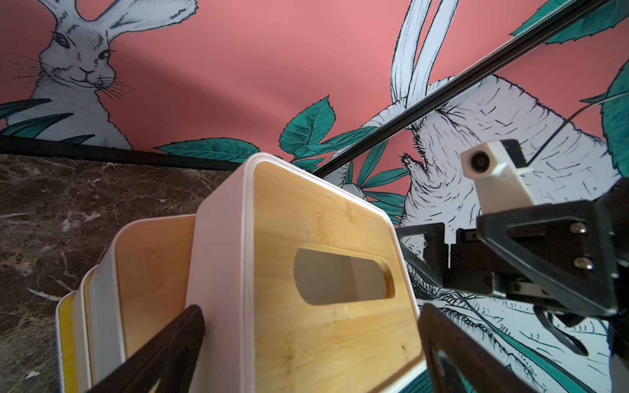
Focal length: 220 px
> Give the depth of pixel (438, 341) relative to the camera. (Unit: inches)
3.2in.
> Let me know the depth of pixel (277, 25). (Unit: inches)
Somewhere near 12.2in.
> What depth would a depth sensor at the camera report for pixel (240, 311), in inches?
Around 3.1in.
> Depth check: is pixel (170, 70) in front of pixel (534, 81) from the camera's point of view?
Yes
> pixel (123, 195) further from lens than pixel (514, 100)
No
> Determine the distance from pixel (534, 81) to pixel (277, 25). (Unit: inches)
That's roughly 23.2in.
